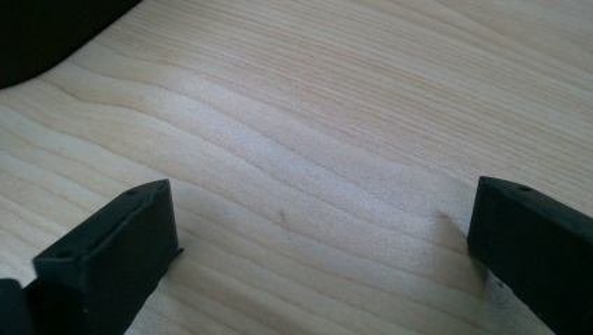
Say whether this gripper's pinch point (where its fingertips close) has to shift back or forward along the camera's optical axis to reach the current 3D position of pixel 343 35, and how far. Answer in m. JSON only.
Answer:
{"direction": "forward", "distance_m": 0.027}

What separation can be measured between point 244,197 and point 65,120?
7.8 centimetres

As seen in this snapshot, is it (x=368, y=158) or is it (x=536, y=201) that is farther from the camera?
(x=368, y=158)

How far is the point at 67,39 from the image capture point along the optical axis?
0.13 meters

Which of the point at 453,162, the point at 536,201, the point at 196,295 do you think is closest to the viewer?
the point at 536,201

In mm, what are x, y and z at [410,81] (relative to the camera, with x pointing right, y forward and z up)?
(48, 127, 36)

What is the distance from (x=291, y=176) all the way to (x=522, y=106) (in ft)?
0.32

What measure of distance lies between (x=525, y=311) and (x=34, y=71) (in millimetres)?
196

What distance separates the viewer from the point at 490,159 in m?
0.11

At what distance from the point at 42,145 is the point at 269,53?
95 millimetres

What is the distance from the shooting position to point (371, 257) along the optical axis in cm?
9.4

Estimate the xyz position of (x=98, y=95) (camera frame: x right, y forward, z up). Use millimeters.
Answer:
(-80, 122, 29)

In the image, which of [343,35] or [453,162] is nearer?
[453,162]

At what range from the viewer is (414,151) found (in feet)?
0.37

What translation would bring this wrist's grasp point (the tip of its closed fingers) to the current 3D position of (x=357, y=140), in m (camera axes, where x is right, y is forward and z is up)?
(0.014, 0.001, 0.017)

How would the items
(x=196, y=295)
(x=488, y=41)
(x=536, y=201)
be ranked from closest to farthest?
(x=536, y=201) < (x=196, y=295) < (x=488, y=41)

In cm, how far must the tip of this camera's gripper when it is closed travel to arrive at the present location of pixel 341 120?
2.7

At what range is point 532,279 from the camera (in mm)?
66

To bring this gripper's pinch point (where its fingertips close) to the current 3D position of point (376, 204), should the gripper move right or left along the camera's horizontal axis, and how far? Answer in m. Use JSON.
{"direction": "right", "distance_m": 0.018}

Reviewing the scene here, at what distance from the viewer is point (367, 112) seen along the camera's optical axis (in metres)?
0.12

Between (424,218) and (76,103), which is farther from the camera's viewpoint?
(76,103)

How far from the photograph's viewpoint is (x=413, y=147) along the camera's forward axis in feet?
0.37

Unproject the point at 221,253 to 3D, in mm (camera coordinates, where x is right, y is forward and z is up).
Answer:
(-23, 94, -27)

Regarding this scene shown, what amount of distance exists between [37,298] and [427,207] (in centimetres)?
10.1

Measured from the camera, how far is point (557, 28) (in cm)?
14.3

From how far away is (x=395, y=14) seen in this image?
0.480 ft

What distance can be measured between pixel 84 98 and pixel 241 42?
0.07 m
